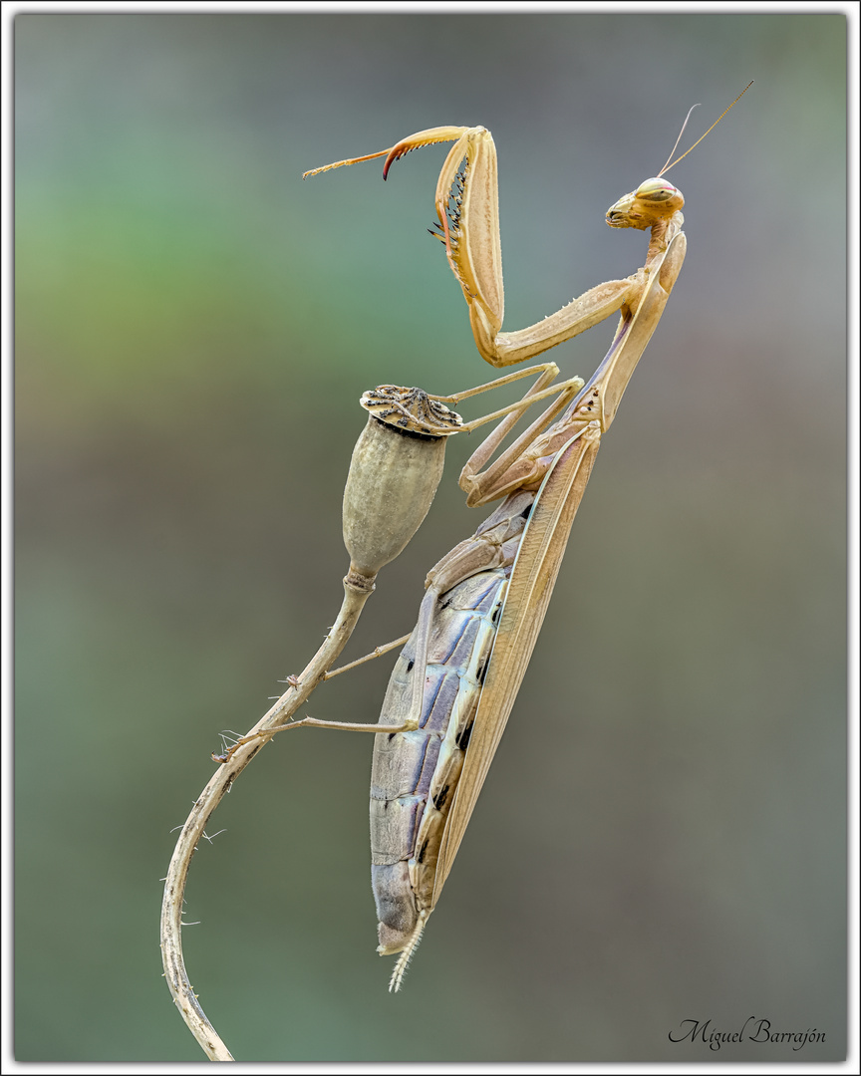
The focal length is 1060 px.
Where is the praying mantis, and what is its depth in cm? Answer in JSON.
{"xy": [505, 546], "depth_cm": 9.5}
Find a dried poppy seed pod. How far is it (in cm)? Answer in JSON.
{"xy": [393, 475], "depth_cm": 8.4}
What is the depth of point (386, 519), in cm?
8.5
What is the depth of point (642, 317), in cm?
9.4
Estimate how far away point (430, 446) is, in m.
0.084
